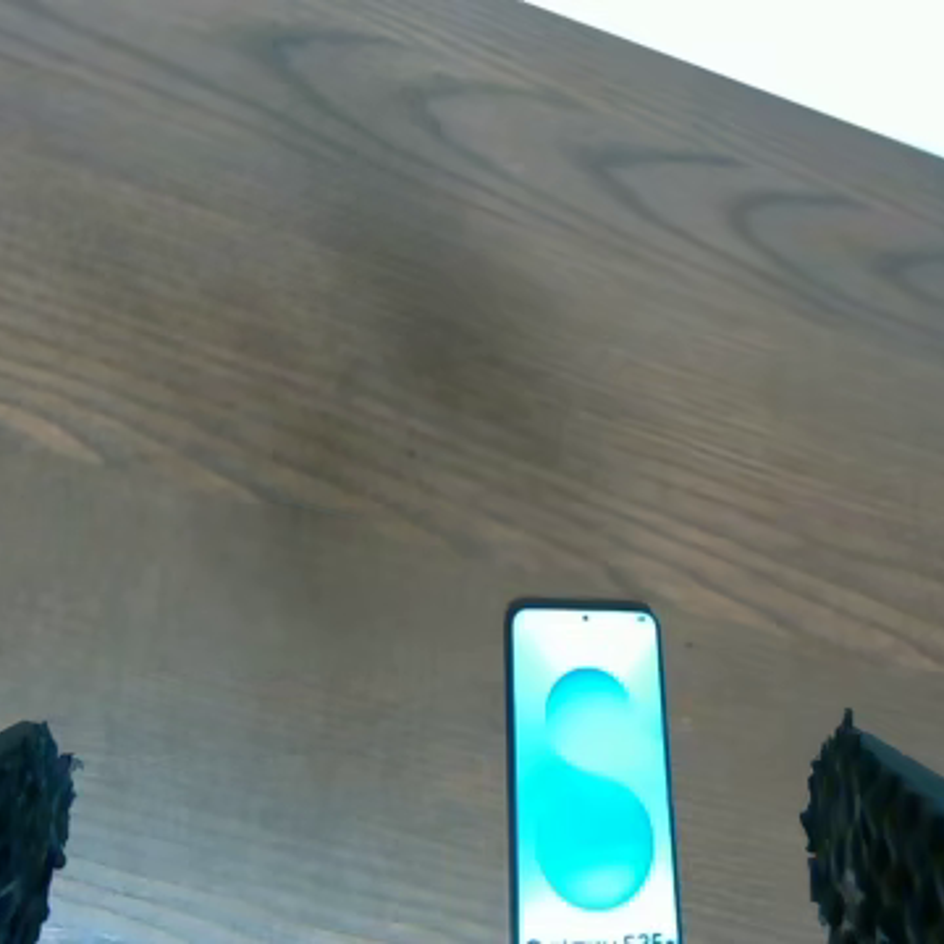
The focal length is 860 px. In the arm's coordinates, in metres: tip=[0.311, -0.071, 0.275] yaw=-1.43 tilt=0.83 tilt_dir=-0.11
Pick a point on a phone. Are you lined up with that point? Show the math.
Phone: pixel (593, 877)
Where the gripper would land if lowered straight down: (262, 773)
Error right in the image ≈ 0.144 m
Error up in the image ≈ -0.042 m
Image right, in the arm's axes = (cos(yaw), sin(yaw)) = (cos(-1.43), sin(-1.43)) = (0.140, -0.990)
Image up, in the arm's axes = (-sin(yaw), cos(yaw)) = (0.990, 0.140)
Move = error right × image right + error up × image up = 0.144 × (0.140, -0.990) + (-0.042) × (0.990, 0.140) = (-0.021, -0.148) m
Target = tip + move = (0.311, -0.071) + (-0.021, -0.148) = (0.290, -0.219) m
Distance to move = √((-0.021)² + (-0.148)²) = 0.149 m
Lined up (within 0.02 m)? 0.149 ≥ 0.02, so no
